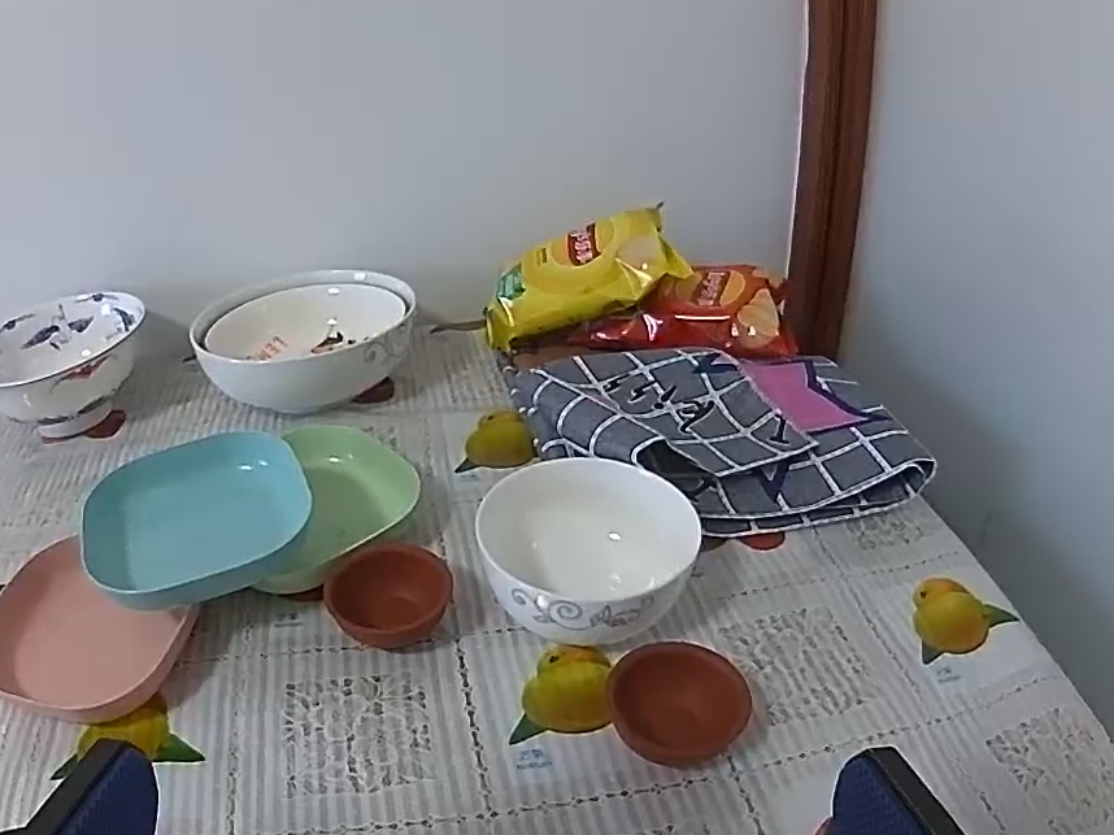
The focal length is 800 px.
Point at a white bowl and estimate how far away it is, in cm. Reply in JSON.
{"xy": [588, 546], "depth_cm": 48.4}
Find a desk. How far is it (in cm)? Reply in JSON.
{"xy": [427, 830], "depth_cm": 35.4}
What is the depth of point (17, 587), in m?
0.453
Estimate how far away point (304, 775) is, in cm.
37.8
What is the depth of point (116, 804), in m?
0.095
